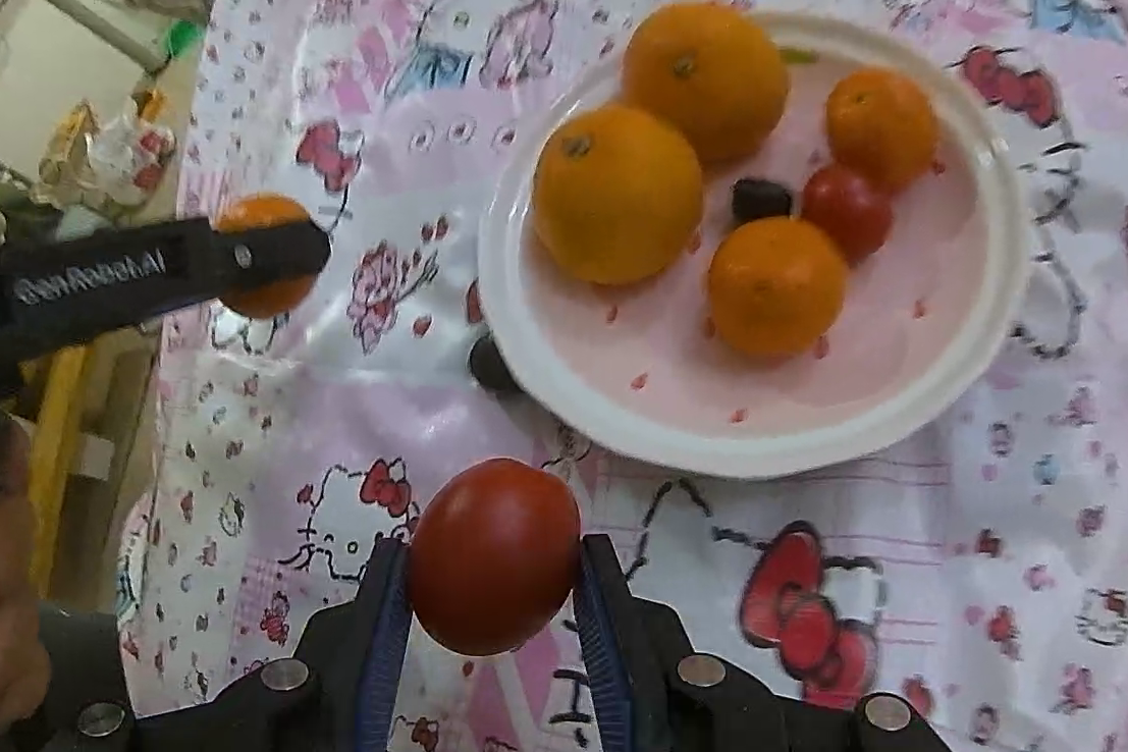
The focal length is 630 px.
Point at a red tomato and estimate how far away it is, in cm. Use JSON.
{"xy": [497, 539], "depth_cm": 10.8}
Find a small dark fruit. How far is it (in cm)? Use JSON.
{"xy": [758, 199], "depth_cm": 19.5}
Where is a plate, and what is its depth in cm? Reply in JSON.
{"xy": [633, 365], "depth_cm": 21.0}
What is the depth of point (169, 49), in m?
2.120
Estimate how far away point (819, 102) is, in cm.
20.4
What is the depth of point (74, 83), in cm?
184.2
